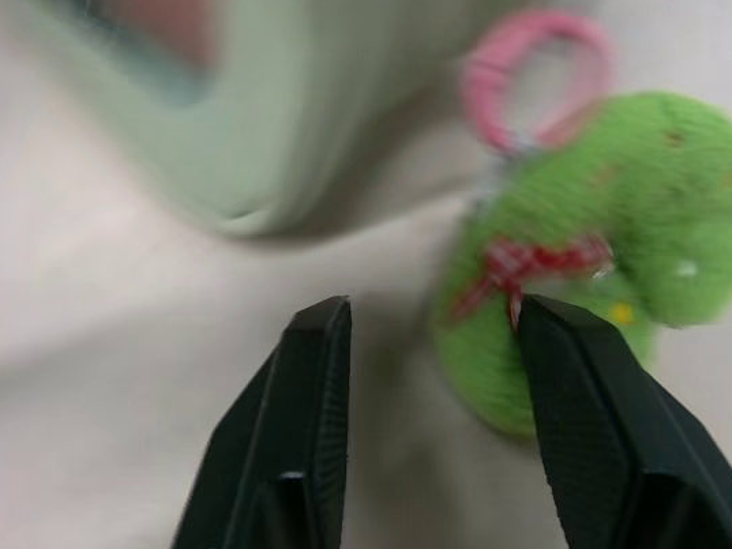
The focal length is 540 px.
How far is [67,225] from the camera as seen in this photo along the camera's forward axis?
0.112 m

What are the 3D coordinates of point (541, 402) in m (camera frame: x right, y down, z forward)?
(0.028, 0.020, 0.085)

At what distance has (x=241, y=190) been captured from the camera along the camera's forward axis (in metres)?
0.108

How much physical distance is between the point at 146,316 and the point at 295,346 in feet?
0.145

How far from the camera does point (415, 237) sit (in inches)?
4.91

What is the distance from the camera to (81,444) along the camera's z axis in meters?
0.094

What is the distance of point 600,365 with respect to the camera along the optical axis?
0.229 feet

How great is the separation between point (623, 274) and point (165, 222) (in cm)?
9.3

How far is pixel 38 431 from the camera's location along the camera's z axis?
0.094 metres

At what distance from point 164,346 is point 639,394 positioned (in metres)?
0.082

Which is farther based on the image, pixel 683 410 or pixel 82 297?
pixel 82 297

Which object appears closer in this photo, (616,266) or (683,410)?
(683,410)

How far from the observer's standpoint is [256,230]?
116 mm

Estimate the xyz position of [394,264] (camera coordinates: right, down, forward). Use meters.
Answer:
(0.007, -0.002, 0.121)

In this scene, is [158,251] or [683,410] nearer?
[683,410]

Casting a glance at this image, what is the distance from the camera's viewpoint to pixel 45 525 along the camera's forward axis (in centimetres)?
8.8

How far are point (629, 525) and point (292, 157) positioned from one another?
7.4cm

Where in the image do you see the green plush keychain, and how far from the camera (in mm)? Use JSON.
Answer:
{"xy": [610, 241], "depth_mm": 99}
